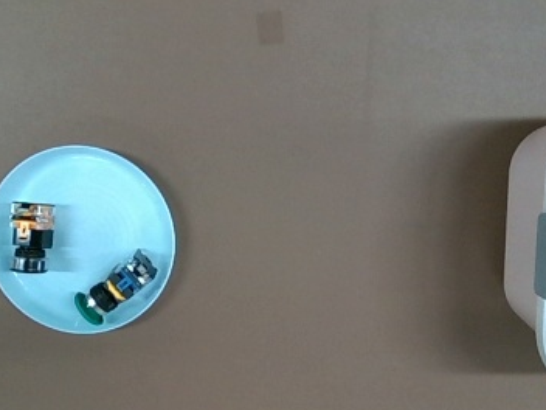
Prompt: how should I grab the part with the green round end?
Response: Grip across its body, jaws aligned to its diagonal.

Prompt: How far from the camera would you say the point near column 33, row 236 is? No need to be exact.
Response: Approx. 552 millimetres

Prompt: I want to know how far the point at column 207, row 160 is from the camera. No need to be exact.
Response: Approx. 587 millimetres

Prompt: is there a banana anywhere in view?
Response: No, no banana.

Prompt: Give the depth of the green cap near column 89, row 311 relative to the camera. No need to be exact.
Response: Approx. 572 millimetres

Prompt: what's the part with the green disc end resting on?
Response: It's lying on the light blue plate.

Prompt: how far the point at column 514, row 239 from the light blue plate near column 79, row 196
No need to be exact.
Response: Approx. 413 millimetres

